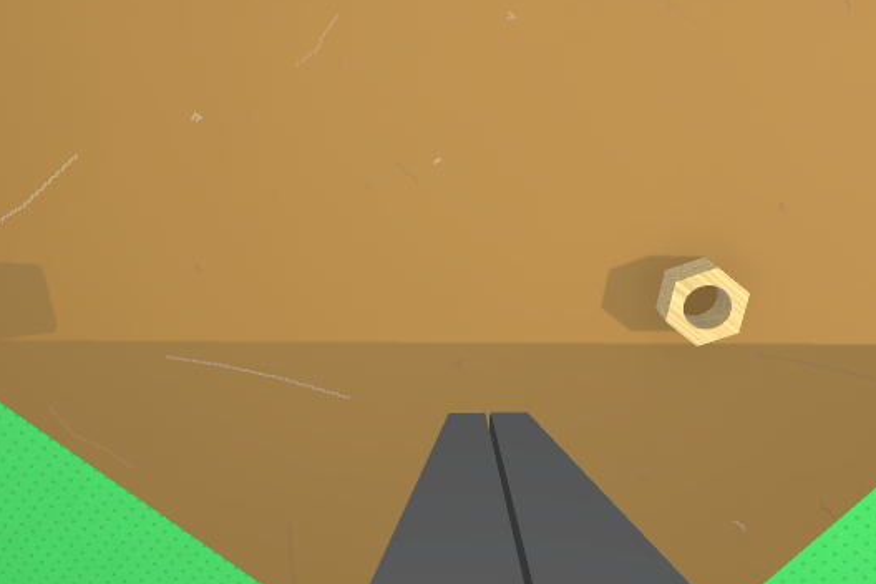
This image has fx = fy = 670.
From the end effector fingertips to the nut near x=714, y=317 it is 8.0 centimetres.
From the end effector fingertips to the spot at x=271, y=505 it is 10.2 centimetres.
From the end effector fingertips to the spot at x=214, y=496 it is 11.0 centimetres.
